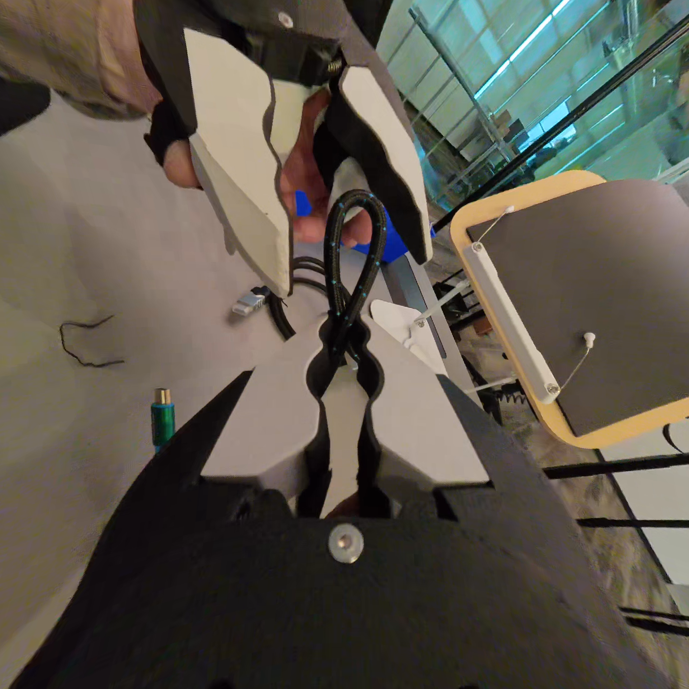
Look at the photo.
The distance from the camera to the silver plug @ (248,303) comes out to 30 centimetres.
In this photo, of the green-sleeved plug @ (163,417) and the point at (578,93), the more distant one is the point at (578,93).
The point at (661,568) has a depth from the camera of 316 centimetres.
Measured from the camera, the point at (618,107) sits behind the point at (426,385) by 391 centimetres.
